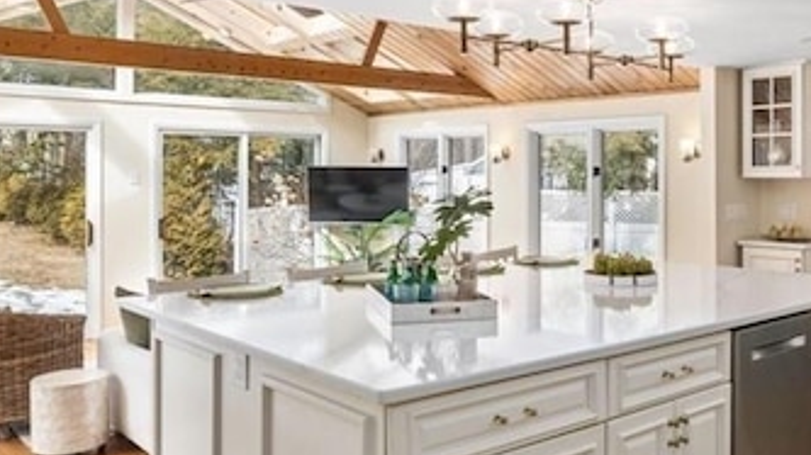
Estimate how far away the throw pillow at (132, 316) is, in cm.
431.8
